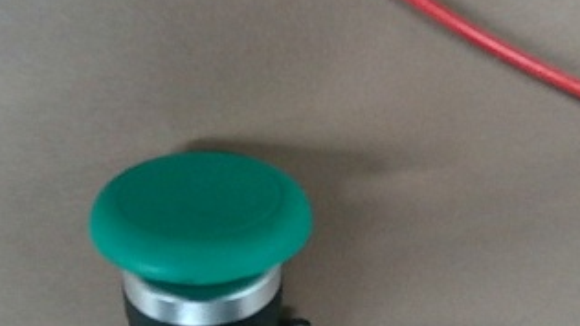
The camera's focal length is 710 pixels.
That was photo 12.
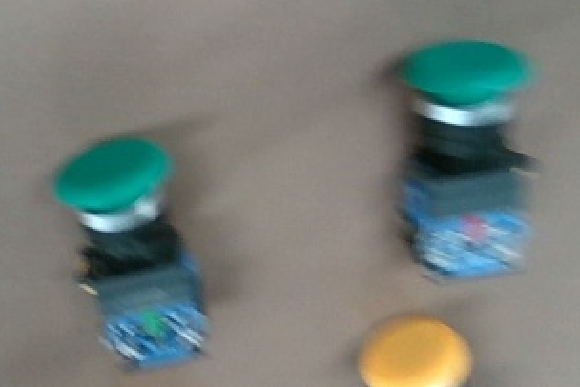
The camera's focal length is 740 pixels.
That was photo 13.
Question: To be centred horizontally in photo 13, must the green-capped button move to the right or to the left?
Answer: right

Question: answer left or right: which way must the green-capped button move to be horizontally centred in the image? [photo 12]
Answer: right

